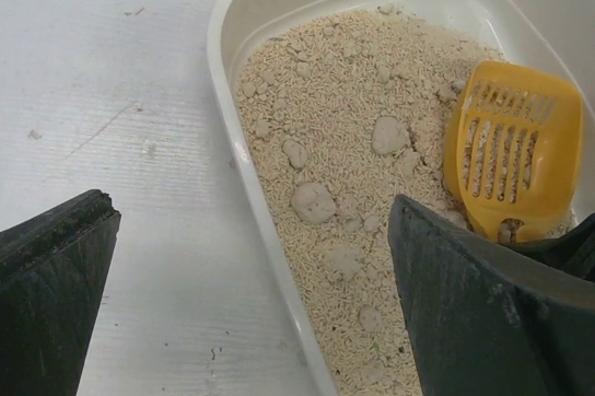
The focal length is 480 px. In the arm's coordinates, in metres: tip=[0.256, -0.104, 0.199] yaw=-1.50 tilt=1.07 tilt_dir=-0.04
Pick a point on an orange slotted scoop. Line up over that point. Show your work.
Orange slotted scoop: at (513, 150)
Going straight down, the gripper lands at: (208, 216)
Offset right in the image: about 0.224 m
Offset up in the image: about 0.050 m
Image right, in the arm's axes = (cos(yaw), sin(yaw)) = (cos(-1.50), sin(-1.50)) = (0.071, -0.997)
Image up, in the arm's axes = (-sin(yaw), cos(yaw)) = (0.997, 0.071)
Move = offset right * image right + offset up * image up = 0.224 * (0.071, -0.997) + 0.050 * (0.997, 0.071) = (0.066, -0.220) m
New position = tip + move = (0.256, -0.104) + (0.066, -0.220) = (0.322, -0.324) m
Length of the move = sqrt(0.066^2 + (-0.220)^2) = 0.230 m
Lined up before the move (within 0.02 m)? 0.230 >= 0.02, so no
